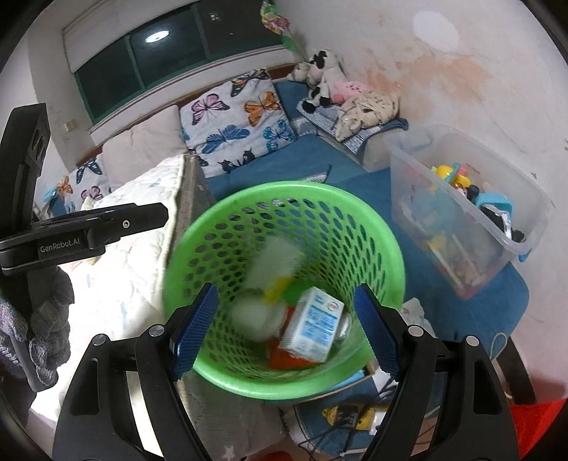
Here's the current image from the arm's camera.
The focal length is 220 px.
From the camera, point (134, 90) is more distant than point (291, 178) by 46.5cm.
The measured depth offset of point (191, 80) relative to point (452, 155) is 90.0cm.
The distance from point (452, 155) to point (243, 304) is 73.5cm.
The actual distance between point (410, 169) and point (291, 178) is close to 54.5cm.
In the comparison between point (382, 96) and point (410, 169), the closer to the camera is point (410, 169).
